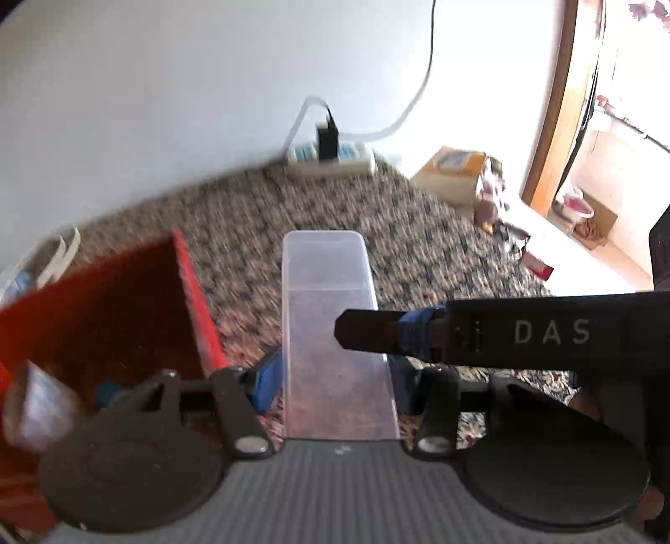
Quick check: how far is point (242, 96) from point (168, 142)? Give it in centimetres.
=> 16.9
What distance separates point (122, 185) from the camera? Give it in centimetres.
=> 48.2
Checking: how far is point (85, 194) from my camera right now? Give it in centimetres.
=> 44.1
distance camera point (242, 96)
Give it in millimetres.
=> 509
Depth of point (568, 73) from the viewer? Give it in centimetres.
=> 82.2
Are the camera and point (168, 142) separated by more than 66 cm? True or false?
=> False.
